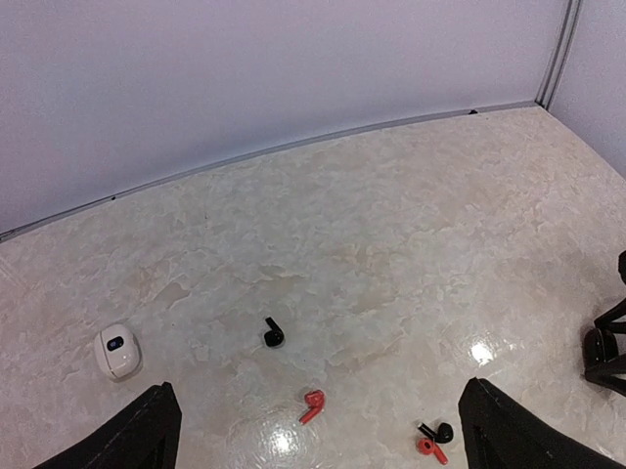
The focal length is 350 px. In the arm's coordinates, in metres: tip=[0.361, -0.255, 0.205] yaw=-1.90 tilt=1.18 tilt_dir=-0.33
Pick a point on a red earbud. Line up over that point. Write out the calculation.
Red earbud: pixel (314, 400)
Where the gripper would land: (321, 458)
Gap right in the picture ~ -0.005 m
Gap up in the picture ~ 0.049 m
Picture right, in the arm's axes = (cos(yaw), sin(yaw)) = (cos(-1.90), sin(-1.90)) = (-0.323, -0.946)
Picture up, in the arm's axes = (-sin(yaw), cos(yaw)) = (0.946, -0.323)
Move = gap right * picture right + gap up * picture up = -0.005 * (-0.323, -0.946) + 0.049 * (0.946, -0.323) = (0.048, -0.011) m
New position = tip + move = (0.361, -0.255) + (0.048, -0.011) = (0.409, -0.266) m
Distance to move = sqrt(0.048**2 + (-0.011)**2) = 0.049 m
Lined up to begin with (within 0.02 m)? 0.049 >= 0.02, so no
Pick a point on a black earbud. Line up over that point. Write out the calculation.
Black earbud: pixel (275, 337)
Where the gripper would land: (321, 458)
Gap right in the picture ~ -0.041 m
Gap up in the picture ~ 0.110 m
Picture right, in the arm's axes = (cos(yaw), sin(yaw)) = (cos(-1.90), sin(-1.90)) = (-0.323, -0.946)
Picture up, in the arm's axes = (-sin(yaw), cos(yaw)) = (0.946, -0.323)
Move = gap right * picture right + gap up * picture up = -0.041 * (-0.323, -0.946) + 0.110 * (0.946, -0.323) = (0.117, 0.003) m
New position = tip + move = (0.361, -0.255) + (0.117, 0.003) = (0.478, -0.252) m
Distance to move = sqrt(0.117**2 + 0.003**2) = 0.117 m
Lined up to begin with (within 0.02 m)? 0.117 >= 0.02, so no
